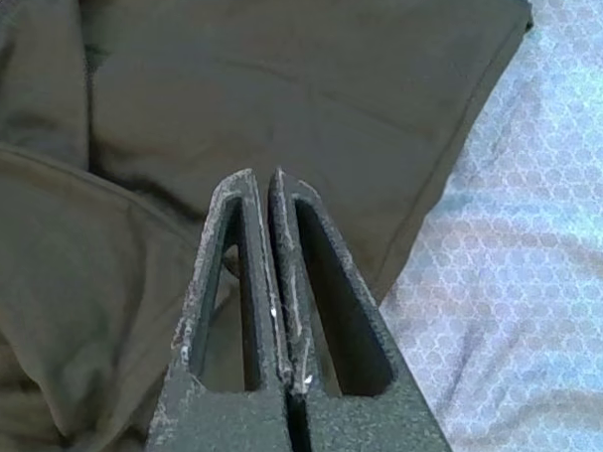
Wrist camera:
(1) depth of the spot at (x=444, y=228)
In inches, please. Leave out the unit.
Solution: 12.0
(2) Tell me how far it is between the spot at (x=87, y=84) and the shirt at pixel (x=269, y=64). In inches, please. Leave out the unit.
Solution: 4.0
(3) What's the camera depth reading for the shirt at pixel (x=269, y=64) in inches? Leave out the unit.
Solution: 12.4
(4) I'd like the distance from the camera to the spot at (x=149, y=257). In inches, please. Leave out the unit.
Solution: 12.5
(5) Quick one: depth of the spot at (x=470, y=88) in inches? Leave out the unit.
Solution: 11.6
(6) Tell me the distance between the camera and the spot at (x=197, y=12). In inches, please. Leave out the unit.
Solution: 12.8
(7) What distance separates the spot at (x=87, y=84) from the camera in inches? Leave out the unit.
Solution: 13.2
